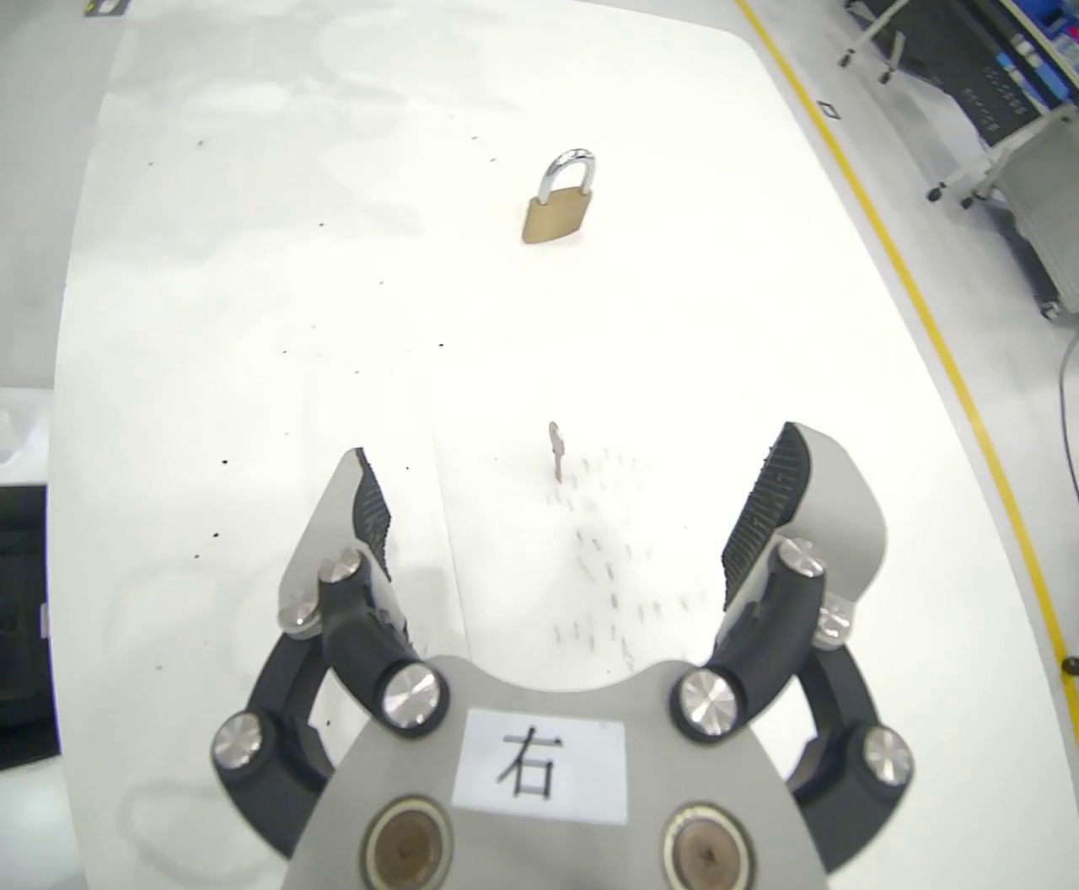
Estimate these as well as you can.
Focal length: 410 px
Operator: Find the depth of the small silver key at column 556, row 448. [mm] A rough figure will do. Return JSON.
Robot: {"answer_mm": 225}
Operator: Give me the longest visible dimension of the padlock at column 556, row 207. [mm] A rough figure will do. Return JSON.
Robot: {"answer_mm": 61}
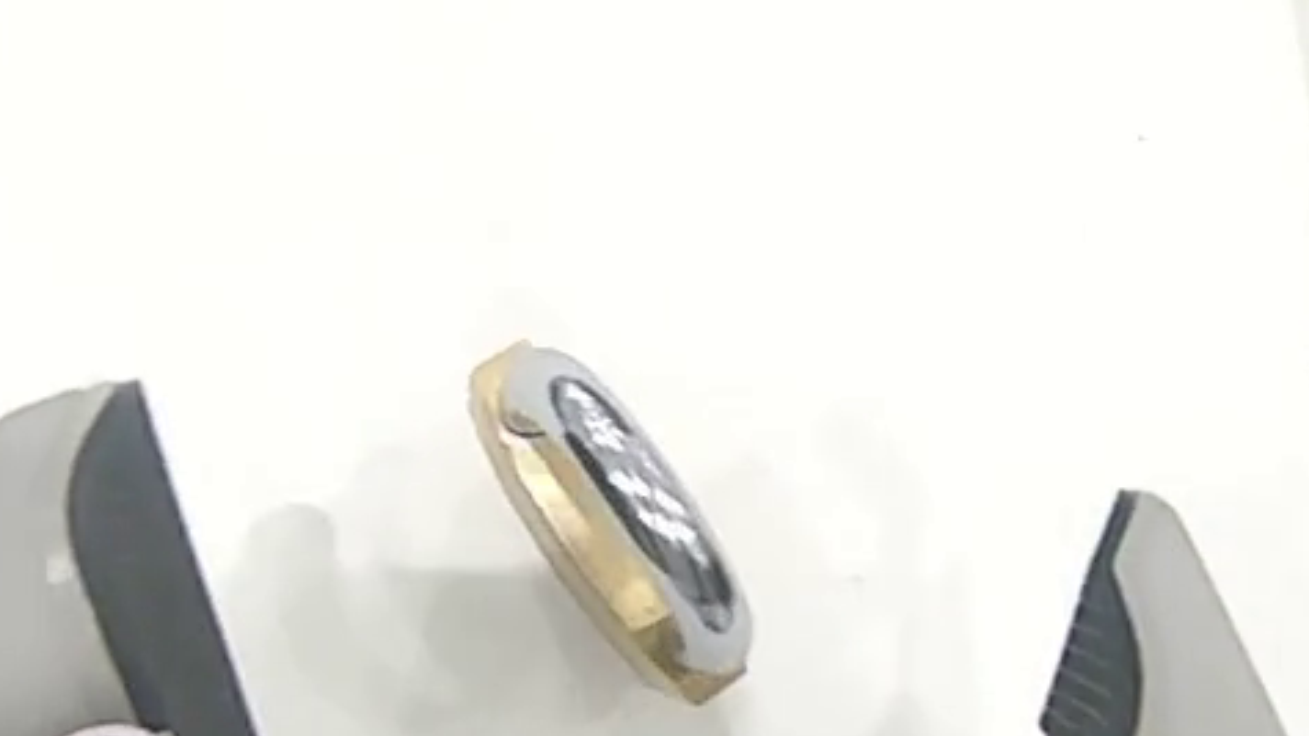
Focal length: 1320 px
Operator: Find the depth of the lock at column 613, row 558. [mm] A rough figure will do. Return JSON.
Robot: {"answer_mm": 145}
Operator: Give me the longest visible dimension of the lock at column 613, row 558. [mm] A rough figure will do. Return JSON.
Robot: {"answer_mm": 45}
